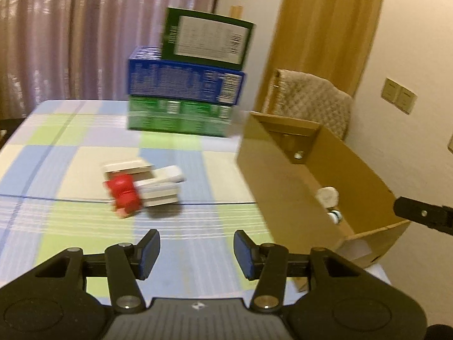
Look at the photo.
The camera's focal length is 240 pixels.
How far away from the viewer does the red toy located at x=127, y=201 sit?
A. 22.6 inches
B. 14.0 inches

B.

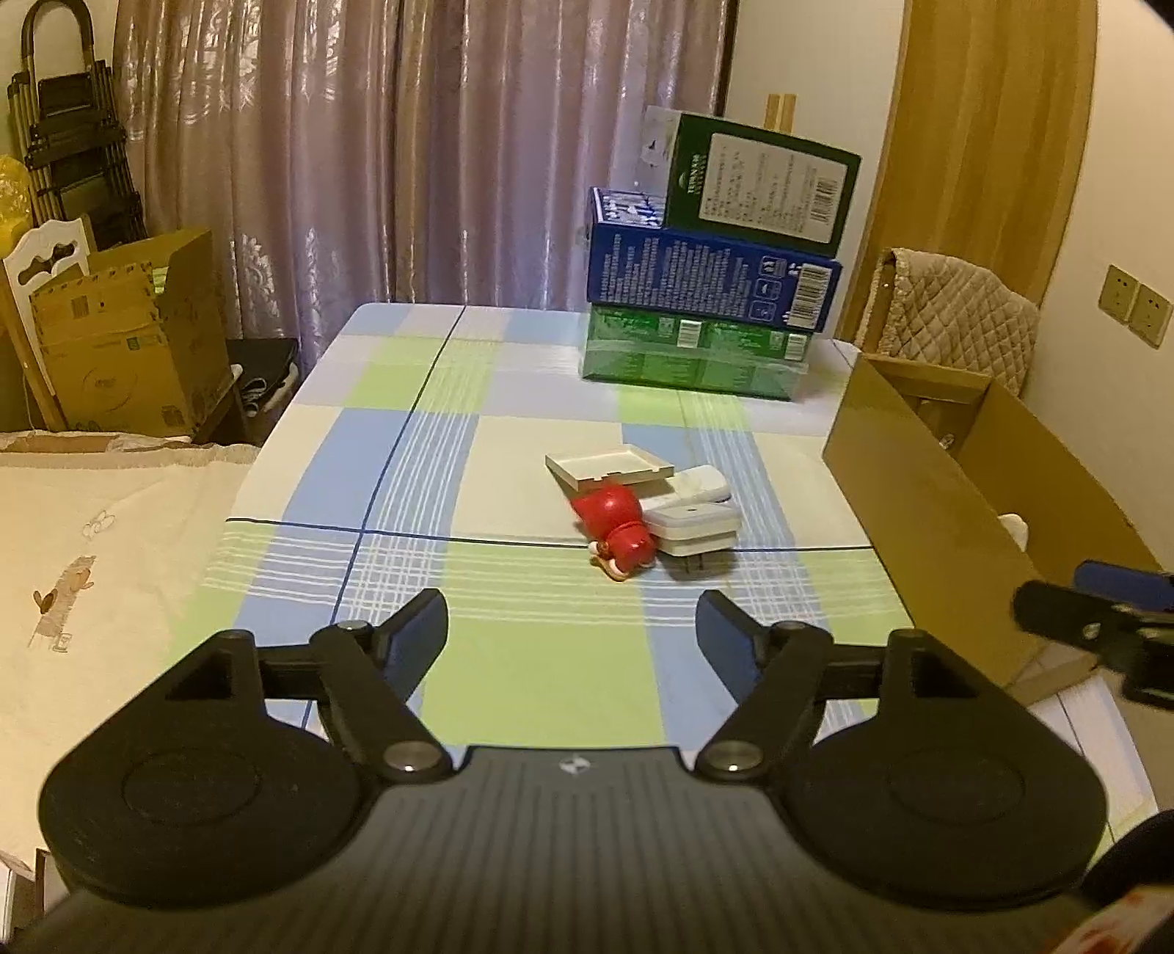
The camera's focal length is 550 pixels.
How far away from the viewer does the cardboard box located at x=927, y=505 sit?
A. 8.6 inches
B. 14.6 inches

B.

